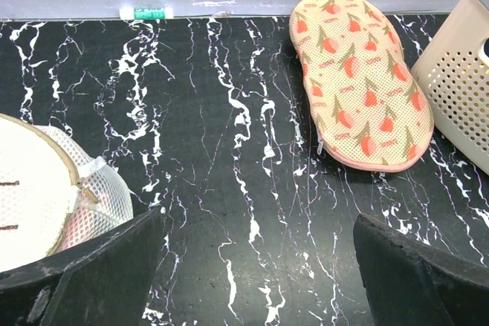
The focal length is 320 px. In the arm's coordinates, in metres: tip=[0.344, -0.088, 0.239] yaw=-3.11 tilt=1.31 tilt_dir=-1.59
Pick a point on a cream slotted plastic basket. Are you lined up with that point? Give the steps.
Cream slotted plastic basket: at (472, 111)
Where the gripper would land if lowered vertically: (229, 284)
Error right in the image ≈ 0.300 m
Error up in the image ≈ 0.209 m
Image right, in the arm's axes = (cos(yaw), sin(yaw)) = (cos(-3.11), sin(-3.11)) = (-1.000, -0.032)
Image up, in the arm's axes = (-sin(yaw), cos(yaw)) = (0.032, -1.000)
Move = error right * image right + error up * image up = 0.300 * (-1.000, -0.032) + 0.209 * (0.032, -1.000) = (-0.293, -0.219) m
New position = tip + move = (0.344, -0.088) + (-0.293, -0.219) = (0.051, -0.307) m
Distance to move = sqrt((-0.293)^2 + (-0.219)^2) = 0.366 m
Lined up (within 0.02 m)? 0.366 >= 0.02, so no
